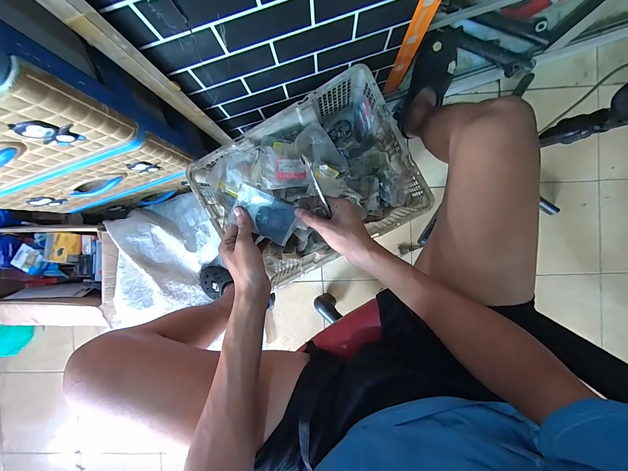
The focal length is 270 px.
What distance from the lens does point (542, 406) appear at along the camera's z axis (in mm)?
286

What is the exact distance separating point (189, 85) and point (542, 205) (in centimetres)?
107.6

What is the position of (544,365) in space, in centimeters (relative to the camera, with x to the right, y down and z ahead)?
(25.2, 14.2, 29.7)

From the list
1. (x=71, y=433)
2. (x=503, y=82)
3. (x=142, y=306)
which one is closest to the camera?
(x=142, y=306)

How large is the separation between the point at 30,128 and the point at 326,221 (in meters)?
0.42

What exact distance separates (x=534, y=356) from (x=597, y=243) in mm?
923

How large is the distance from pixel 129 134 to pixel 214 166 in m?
0.20

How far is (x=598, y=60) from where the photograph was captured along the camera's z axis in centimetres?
90.1

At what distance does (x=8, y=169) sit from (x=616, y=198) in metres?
1.55

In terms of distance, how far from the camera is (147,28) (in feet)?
1.23

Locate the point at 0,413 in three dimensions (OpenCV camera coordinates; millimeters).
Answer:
(-1226, 695, 1068)

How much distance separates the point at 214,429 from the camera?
31.9 centimetres

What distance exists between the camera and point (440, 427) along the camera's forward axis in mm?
326

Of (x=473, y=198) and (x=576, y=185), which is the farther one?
(x=576, y=185)

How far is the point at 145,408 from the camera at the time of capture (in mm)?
351

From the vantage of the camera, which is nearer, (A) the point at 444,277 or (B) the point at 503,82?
(A) the point at 444,277

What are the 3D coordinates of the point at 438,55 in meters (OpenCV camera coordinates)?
(0.345, -0.500, 0.759)

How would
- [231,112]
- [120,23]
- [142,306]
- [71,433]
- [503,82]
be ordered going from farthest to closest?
[71,433] > [503,82] > [142,306] > [231,112] > [120,23]

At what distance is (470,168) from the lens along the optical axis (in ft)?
1.22

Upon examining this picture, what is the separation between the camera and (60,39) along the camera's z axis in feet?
1.40

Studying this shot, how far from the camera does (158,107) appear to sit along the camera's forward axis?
2.234ft

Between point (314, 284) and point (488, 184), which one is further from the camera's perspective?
point (314, 284)

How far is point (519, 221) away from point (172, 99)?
1.994 ft
